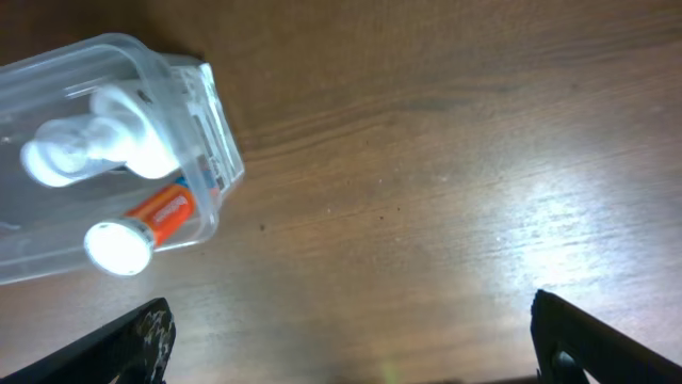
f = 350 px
The container at pixel (160, 80) — how much sideways and how much up or down to line up in cm? Digits only. Count right and down as positive. Answer: -10.6, -4.6
Along the approach axis only, how far from the fingertips to the container at pixel (160, 80) in cm? Digits only. Answer: 14.0
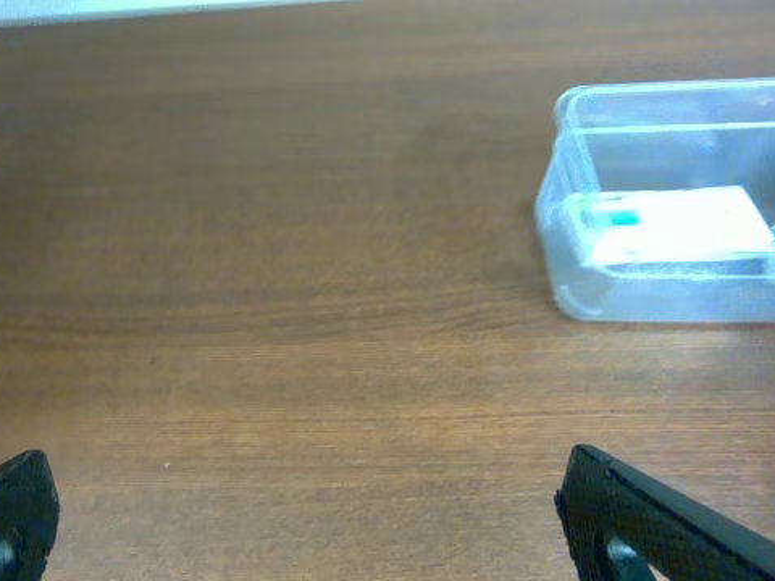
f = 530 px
Along the approach axis only, how far from the fingertips to the container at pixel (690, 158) in cm? Digits only. Answer: 31.7
